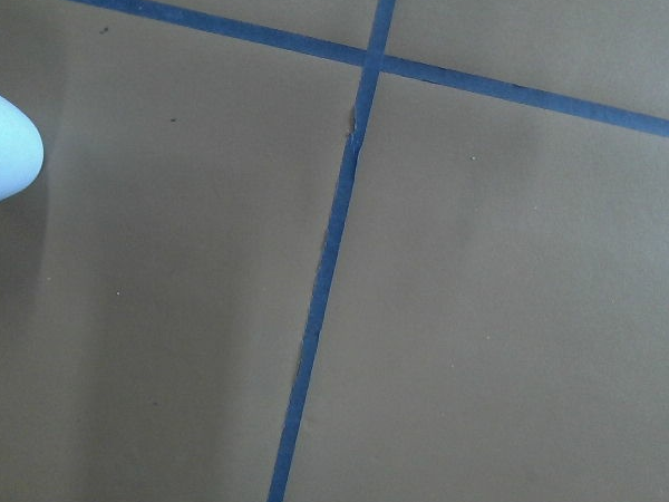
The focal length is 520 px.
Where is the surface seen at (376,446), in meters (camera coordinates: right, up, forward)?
(0.027, -0.128, 0.337)

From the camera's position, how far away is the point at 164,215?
1.042 ft

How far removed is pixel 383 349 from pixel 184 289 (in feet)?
0.430

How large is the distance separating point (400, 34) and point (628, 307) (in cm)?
22.4

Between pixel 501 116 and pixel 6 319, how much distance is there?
0.333 metres

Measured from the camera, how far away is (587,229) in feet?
1.066

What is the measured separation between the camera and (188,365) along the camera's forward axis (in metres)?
0.328

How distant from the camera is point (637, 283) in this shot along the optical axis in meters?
0.329

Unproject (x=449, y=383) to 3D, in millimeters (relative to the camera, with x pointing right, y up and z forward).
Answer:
(74, -85, 334)

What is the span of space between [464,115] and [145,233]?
0.209 m

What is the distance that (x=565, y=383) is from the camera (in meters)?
0.335

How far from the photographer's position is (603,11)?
311 millimetres

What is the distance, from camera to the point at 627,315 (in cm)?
33.2

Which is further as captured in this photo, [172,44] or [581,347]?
[581,347]

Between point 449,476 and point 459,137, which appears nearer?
point 459,137

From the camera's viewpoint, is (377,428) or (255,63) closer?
(255,63)

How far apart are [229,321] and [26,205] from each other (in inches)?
5.61

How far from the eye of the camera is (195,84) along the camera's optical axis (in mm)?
310

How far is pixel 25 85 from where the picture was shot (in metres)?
0.307

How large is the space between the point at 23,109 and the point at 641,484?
46.2cm

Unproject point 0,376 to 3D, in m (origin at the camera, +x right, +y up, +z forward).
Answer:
(-0.212, -0.080, 0.326)
